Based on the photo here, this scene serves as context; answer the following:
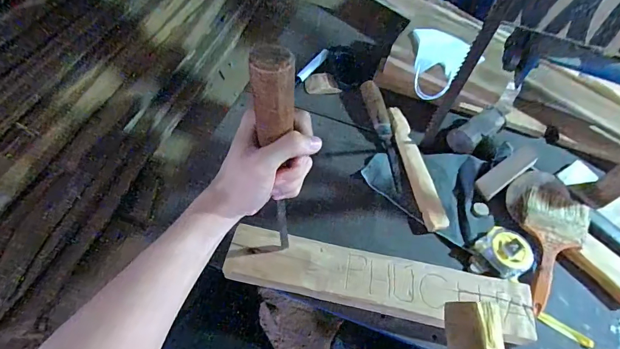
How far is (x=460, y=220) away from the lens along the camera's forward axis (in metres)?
0.58

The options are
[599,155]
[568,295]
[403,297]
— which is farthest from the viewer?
[599,155]

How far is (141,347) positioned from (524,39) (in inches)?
20.92

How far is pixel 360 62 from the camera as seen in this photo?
740mm

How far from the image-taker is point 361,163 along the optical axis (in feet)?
2.06

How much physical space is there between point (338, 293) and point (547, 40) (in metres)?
0.41

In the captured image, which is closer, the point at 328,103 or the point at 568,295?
the point at 568,295

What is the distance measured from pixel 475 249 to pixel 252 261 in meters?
0.32

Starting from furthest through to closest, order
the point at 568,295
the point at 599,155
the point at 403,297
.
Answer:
the point at 599,155 > the point at 568,295 > the point at 403,297

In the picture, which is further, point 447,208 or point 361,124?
point 361,124

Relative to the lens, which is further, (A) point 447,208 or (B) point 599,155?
(B) point 599,155

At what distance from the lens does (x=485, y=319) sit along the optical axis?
39.8 centimetres

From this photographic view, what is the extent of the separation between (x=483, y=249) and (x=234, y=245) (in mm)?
350

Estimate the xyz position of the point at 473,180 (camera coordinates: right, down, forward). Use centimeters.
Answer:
(26.1, 0.9, 60.7)

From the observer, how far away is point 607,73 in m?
0.46

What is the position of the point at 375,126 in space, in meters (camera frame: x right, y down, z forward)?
(0.115, -0.083, 0.662)

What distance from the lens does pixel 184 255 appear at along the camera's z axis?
0.32 metres

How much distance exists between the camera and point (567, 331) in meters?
0.51

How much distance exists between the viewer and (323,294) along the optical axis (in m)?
0.48

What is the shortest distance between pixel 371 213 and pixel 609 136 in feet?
1.50

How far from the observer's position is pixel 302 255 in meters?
0.50

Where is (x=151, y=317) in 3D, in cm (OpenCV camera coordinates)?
(-12.9, 11.6, 30.8)

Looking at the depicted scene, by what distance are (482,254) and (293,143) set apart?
38.1cm
